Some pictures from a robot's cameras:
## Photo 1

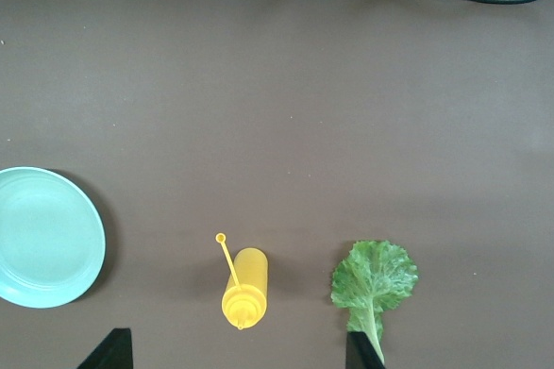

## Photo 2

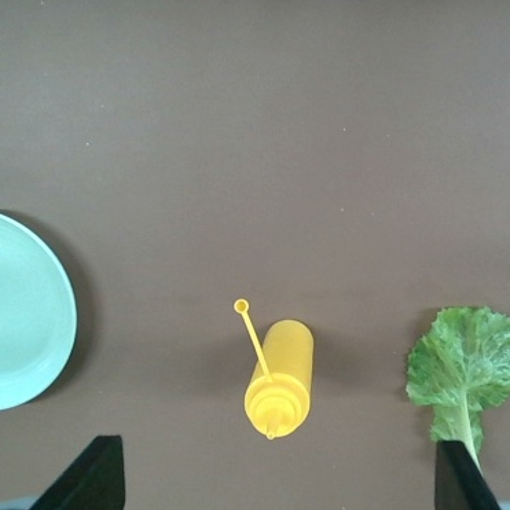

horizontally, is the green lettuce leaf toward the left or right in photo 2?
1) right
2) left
1) right
